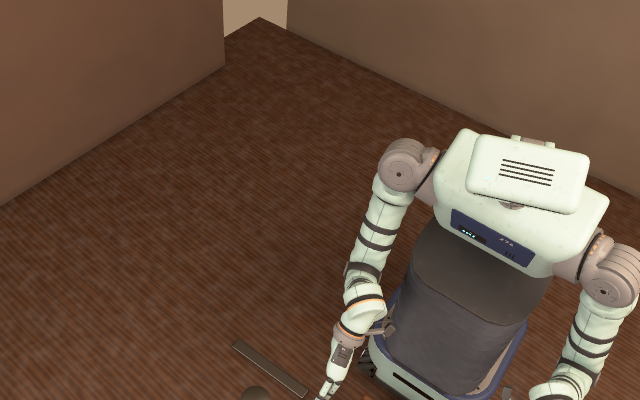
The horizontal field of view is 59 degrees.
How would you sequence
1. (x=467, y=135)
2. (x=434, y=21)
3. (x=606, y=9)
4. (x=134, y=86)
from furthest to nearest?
1. (x=434, y=21)
2. (x=134, y=86)
3. (x=606, y=9)
4. (x=467, y=135)

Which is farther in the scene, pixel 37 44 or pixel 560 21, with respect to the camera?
pixel 560 21

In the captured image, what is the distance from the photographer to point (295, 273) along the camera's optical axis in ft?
6.959

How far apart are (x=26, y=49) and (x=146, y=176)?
0.663 meters

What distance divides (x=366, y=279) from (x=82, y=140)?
5.457 ft

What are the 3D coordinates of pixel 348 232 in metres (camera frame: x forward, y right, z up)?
(2.279, 0.115, -0.132)

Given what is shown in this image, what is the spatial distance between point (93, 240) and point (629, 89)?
222.9 centimetres

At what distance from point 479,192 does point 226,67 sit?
7.443 ft

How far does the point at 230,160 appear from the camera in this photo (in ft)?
8.180

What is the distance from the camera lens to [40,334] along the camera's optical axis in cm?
186.3

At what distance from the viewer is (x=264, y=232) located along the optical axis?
2239 mm

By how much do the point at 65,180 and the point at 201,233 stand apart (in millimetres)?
635

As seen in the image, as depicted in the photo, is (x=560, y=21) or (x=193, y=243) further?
(x=560, y=21)

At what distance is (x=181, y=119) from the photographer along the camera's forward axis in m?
2.646

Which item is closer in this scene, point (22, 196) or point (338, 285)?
point (338, 285)

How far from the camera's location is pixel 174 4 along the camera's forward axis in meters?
2.448

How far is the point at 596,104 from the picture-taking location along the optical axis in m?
2.440

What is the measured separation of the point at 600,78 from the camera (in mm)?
2366

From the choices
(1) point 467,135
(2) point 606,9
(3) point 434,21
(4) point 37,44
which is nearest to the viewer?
(1) point 467,135

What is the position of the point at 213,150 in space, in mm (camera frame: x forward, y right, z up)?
(2526, -478, 222)

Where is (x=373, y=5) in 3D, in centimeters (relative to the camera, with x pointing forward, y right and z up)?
(281.5, 26.7, 97.2)

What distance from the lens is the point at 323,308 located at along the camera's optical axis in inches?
79.94

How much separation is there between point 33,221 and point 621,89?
242.5cm
